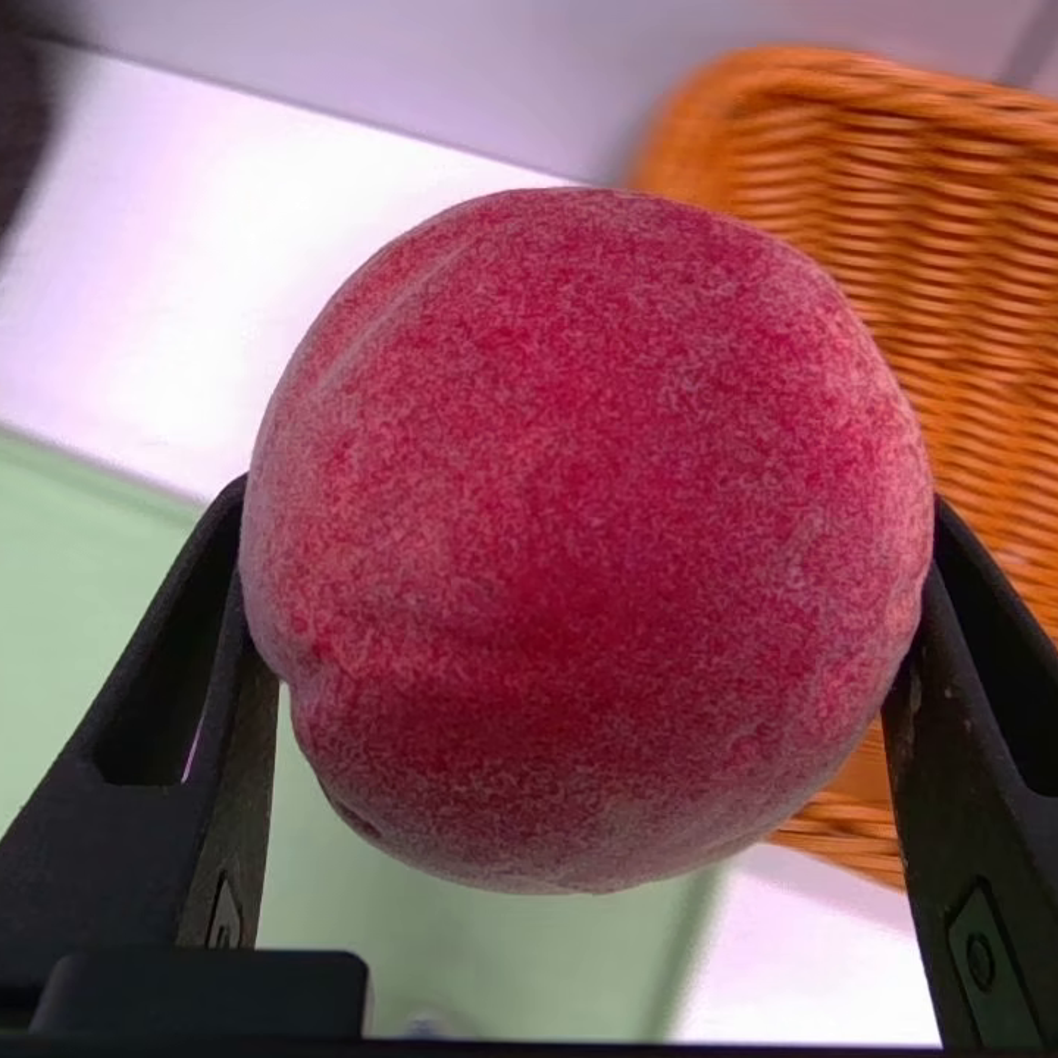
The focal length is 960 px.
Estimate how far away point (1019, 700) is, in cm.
9.0
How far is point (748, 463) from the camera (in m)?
0.077
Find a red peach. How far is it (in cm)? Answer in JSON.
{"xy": [585, 538], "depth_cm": 7.5}
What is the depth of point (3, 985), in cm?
6.2
